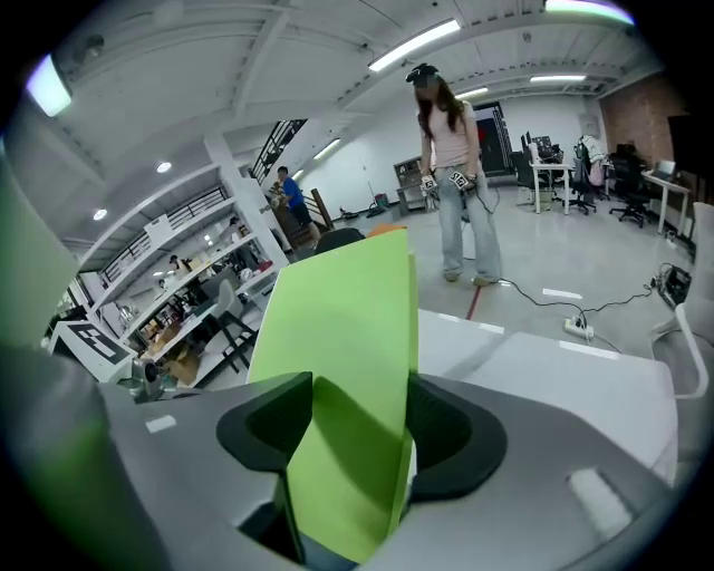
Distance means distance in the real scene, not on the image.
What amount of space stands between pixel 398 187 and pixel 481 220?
3.664 meters

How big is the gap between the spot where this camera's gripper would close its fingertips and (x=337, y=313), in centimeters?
3.9

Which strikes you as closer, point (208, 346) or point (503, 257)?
point (208, 346)

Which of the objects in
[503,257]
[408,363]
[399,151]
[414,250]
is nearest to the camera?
[408,363]

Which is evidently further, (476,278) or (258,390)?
(476,278)

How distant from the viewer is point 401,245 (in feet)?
0.374

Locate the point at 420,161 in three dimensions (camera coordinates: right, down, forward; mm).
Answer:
(1423, -2970, 3137)

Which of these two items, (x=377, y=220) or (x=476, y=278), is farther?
(x=377, y=220)

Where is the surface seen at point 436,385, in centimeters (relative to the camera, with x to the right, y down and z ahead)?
(3.6, 4.2, 6.6)

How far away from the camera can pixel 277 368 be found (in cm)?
11.8

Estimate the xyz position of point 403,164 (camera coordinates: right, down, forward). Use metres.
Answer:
(1.103, -3.060, 3.413)

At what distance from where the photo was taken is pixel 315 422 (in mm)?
90

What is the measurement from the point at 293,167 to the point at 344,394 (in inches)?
280.29

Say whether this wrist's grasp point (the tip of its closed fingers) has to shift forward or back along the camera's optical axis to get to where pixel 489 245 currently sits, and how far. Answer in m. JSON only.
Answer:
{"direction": "forward", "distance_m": 0.908}

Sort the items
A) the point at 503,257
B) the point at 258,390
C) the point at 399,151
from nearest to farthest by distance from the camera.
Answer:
the point at 258,390 < the point at 503,257 < the point at 399,151

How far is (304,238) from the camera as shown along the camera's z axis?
4.520m

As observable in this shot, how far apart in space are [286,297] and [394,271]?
9.4 centimetres

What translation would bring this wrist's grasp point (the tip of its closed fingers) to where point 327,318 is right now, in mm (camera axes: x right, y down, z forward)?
(-14, -34, 8)

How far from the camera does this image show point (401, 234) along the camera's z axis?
4.65 inches

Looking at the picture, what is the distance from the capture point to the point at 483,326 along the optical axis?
468 millimetres

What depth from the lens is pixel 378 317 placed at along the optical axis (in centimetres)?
10.1

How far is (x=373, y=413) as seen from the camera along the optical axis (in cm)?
8.0

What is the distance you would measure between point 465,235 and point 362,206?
3863 millimetres

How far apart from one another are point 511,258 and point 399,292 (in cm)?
189.1

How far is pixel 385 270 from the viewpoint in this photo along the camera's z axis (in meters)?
0.111

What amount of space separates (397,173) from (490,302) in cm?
400.0

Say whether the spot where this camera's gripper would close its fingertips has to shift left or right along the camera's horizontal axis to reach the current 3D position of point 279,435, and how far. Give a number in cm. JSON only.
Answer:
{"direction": "left", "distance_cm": 2.8}
